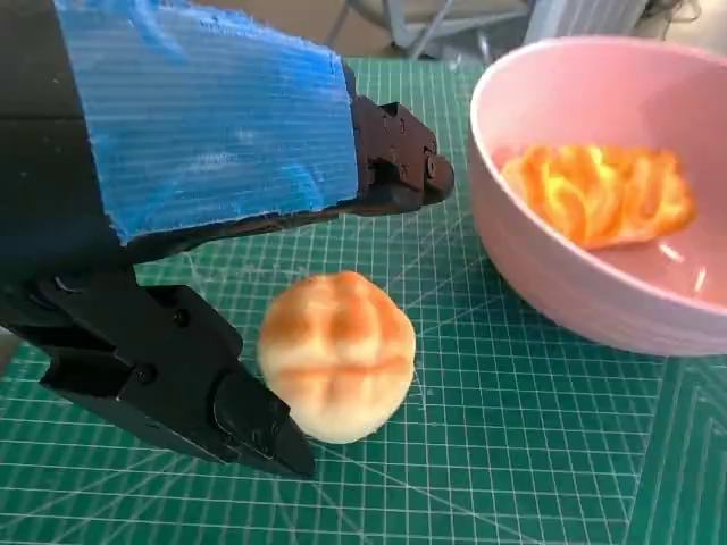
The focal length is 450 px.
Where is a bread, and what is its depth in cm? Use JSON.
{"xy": [336, 345], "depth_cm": 17.4}
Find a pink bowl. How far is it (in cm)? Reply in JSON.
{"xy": [652, 298], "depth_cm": 14.5}
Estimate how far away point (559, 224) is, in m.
0.22
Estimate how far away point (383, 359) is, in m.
0.18
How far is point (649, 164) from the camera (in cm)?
23.4
